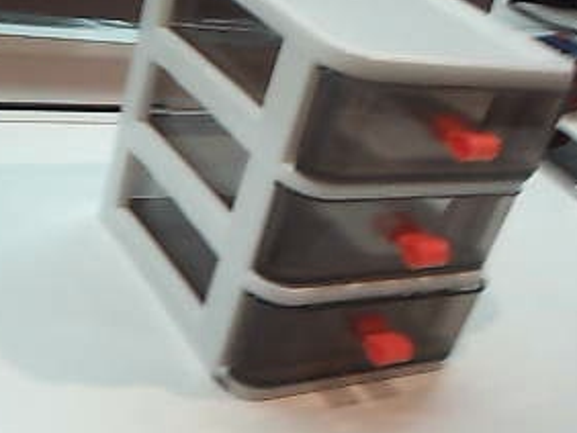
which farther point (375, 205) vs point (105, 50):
point (105, 50)
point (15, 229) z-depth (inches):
18
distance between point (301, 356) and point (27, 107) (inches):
12
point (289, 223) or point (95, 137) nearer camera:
point (289, 223)
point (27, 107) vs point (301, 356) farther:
point (27, 107)
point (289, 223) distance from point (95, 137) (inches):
10
